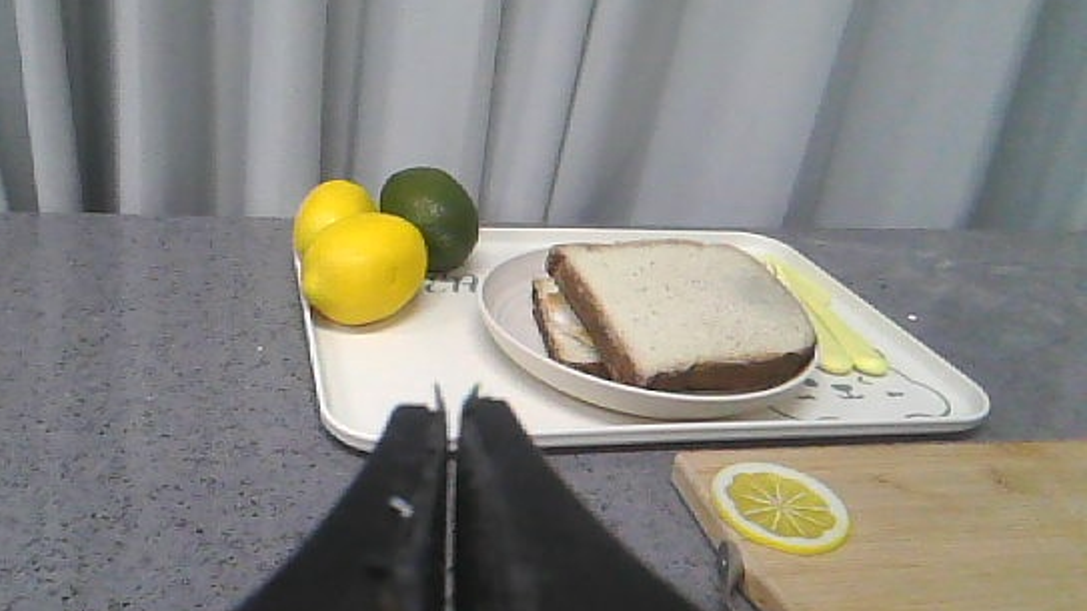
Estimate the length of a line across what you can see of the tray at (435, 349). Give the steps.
Real span ~ 37.1 cm
Opposite edges: (309, 340), (910, 335)
Apparent span = sqrt((910 - 309)**2 + (340 - 335)**2) = 601 px
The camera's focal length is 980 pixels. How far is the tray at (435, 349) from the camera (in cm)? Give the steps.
Depth = focal length * real span / apparent span = 980 * 37.1 / 601 = 60.5 cm
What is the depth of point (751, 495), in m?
0.43
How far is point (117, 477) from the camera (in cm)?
43.6
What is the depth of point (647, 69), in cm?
79.5
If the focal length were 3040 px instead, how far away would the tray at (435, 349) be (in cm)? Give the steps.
Depth = focal length * real span / apparent span = 3040 * 37.1 / 601 = 187.7 cm
